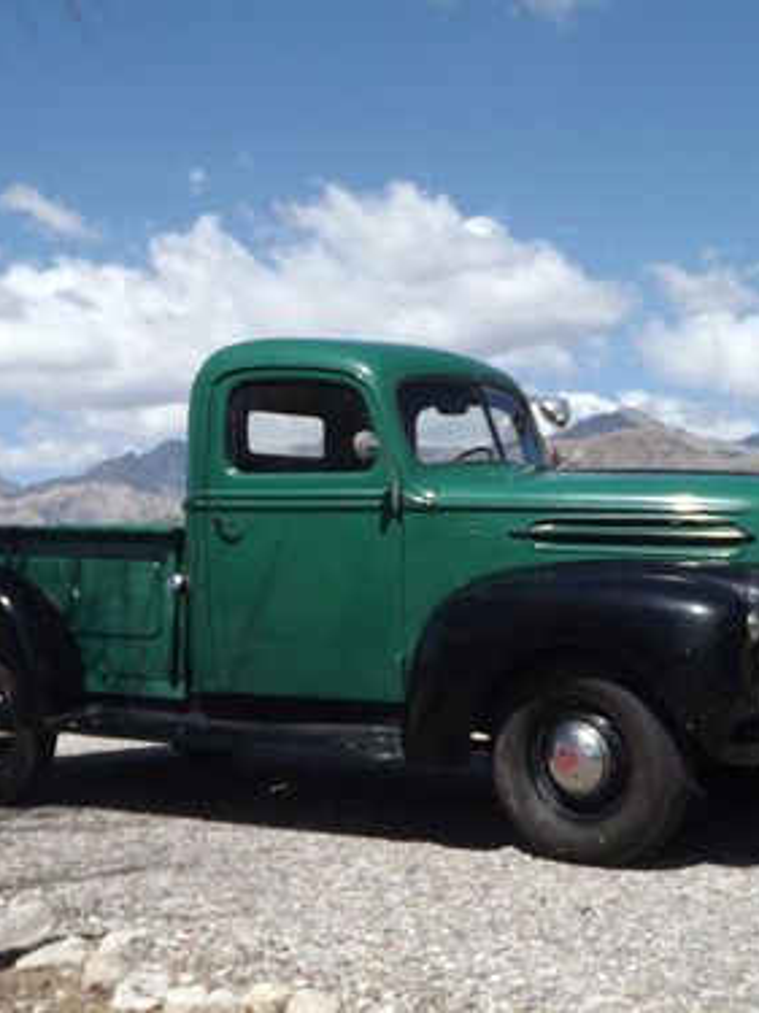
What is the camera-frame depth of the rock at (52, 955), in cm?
465.6
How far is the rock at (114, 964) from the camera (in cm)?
453.1
